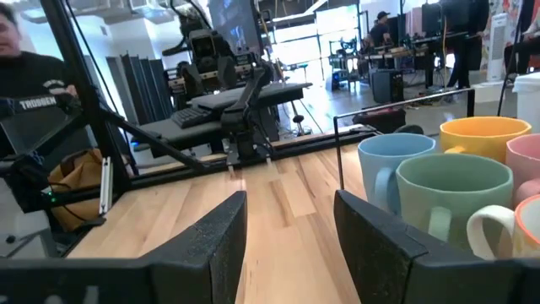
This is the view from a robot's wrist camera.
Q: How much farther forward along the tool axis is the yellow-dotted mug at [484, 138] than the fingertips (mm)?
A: 197 mm from the fingertips.
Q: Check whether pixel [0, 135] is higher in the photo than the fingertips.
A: Yes.
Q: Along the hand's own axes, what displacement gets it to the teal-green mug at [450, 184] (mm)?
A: In the gripper's frame, the offset from the fingertips to the teal-green mug at [450, 184] is 178 mm to the right, 73 mm down and 156 mm forward.
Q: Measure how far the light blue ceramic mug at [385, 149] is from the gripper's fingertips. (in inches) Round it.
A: It's 12 in.
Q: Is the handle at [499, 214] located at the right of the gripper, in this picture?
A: Yes.
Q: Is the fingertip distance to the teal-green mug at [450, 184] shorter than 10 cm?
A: No.
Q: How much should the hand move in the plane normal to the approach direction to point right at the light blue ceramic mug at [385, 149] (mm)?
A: It's 148 mm to the right and 69 mm down.
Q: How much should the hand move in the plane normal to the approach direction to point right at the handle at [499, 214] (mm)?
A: Aligning the claw with the handle at [499, 214] in the gripper's frame takes 150 mm to the right and 49 mm down.
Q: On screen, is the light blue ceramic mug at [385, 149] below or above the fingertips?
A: The light blue ceramic mug at [385, 149] appears above the fingertips in the image.
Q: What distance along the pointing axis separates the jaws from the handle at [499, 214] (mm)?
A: 65 mm from the fingertips.
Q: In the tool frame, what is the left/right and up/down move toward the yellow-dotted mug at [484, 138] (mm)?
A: To line the gripper up with the yellow-dotted mug at [484, 138] in its own frame, it should move 234 mm to the right and 35 mm down.
